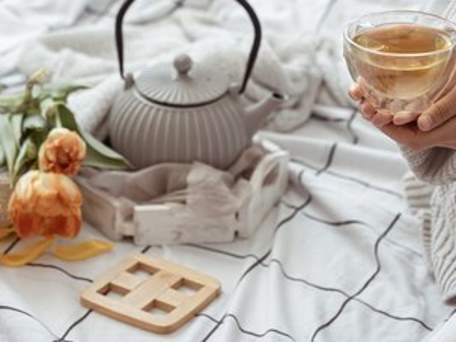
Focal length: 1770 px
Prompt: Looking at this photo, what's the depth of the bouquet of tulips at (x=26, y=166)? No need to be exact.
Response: about 171 centimeters

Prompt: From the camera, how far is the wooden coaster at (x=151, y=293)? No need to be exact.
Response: about 162 centimeters

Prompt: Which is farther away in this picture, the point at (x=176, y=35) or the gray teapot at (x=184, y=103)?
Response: the point at (x=176, y=35)

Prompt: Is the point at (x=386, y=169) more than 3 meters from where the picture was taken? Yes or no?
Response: no

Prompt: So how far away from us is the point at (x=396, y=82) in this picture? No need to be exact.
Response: about 143 centimeters

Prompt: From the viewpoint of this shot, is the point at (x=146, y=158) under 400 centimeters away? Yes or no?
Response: yes

